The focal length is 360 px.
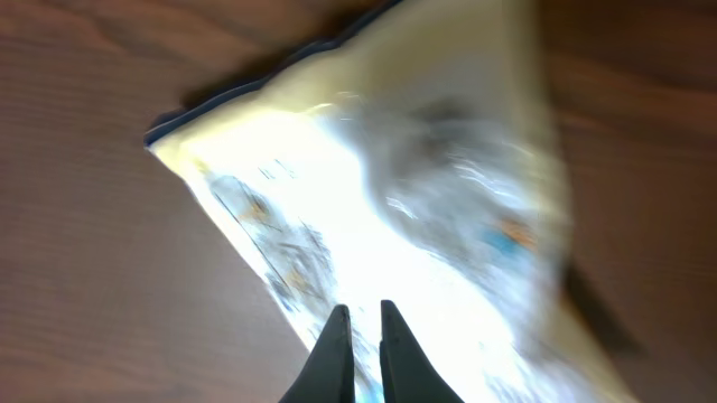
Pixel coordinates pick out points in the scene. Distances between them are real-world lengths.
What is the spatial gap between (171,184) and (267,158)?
0.163ft

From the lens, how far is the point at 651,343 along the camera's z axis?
0.189m

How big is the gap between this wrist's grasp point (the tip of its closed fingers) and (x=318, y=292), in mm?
85

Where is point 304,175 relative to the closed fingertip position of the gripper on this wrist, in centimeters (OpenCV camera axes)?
(-2.3, -4.6, 6.8)

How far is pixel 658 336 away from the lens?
0.188 meters

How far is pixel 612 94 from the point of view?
0.492 ft

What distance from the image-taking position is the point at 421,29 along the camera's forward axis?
0.144m

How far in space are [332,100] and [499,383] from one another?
0.540 feet

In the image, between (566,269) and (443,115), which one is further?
(566,269)

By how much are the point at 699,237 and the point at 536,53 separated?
120 mm

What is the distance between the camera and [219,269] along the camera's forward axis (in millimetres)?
185

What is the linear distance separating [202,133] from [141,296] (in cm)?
9.9

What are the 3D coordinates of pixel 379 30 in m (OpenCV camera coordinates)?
(0.010, -0.068, 0.145)

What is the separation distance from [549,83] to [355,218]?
0.328ft

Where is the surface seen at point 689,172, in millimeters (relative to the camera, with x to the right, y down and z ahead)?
(148, -12, 159)

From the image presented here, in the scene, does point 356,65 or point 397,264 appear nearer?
point 356,65

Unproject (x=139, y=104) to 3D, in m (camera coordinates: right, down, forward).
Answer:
(-0.095, -0.042, 0.160)

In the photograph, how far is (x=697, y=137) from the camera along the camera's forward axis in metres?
0.154

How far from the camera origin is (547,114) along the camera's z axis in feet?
0.504

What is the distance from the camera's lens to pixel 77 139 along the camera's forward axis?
16.6cm

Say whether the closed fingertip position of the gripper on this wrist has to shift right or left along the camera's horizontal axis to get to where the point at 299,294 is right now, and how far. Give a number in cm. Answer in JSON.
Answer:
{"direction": "left", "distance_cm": 2.7}

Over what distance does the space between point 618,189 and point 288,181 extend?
0.150 meters

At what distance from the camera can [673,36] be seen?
14.2 centimetres

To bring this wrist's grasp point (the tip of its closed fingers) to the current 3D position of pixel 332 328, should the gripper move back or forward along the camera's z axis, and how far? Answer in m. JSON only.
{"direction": "back", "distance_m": 0.019}

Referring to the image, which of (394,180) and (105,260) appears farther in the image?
(105,260)
